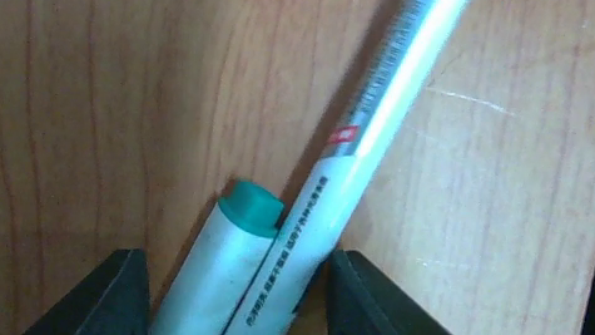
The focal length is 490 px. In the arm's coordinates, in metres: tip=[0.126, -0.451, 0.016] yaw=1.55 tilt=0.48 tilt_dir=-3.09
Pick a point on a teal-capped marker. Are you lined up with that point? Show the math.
Teal-capped marker: pixel (228, 252)
Going straight down, the gripper lands at: (239, 281)
Offset right in the image ~ -0.002 m
Offset up in the image ~ 0.006 m
Image right, in the arm's axes = (cos(yaw), sin(yaw)) = (cos(1.55), sin(1.55)) = (0.021, 1.000)
Image up, in the arm's axes = (-sin(yaw), cos(yaw)) = (-1.000, 0.021)
Move = offset right * image right + offset up * image up = -0.002 * (0.021, 1.000) + 0.006 * (-1.000, 0.021) = (-0.006, -0.002) m
Goal = tip + move = (0.126, -0.451) + (-0.006, -0.002) = (0.120, -0.453) m
Distance to move = sqrt((-0.006)**2 + (-0.002)**2) = 0.006 m
Lined up (within 0.02 m)? 0.006 < 0.02, so yes
